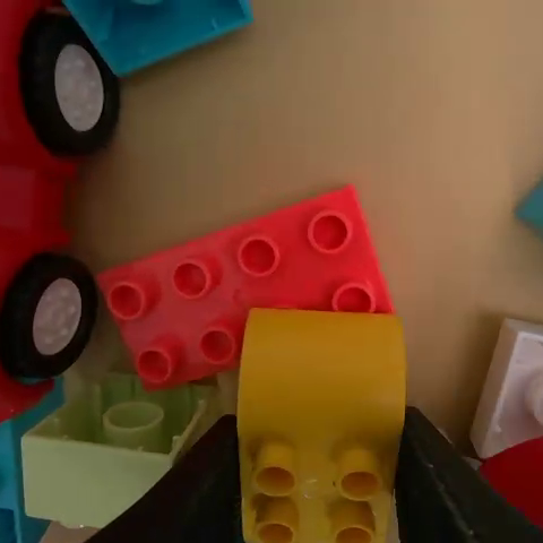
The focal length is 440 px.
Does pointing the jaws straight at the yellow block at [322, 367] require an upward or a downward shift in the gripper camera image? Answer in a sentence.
Head up to aim at the yellow block at [322, 367].
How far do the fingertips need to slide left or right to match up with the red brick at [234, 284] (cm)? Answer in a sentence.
That's 1.9 cm to the left.
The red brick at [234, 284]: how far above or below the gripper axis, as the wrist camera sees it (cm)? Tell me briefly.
2.7 cm up relative to the gripper axis.
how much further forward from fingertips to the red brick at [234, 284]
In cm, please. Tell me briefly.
1.8 cm along the approach axis.
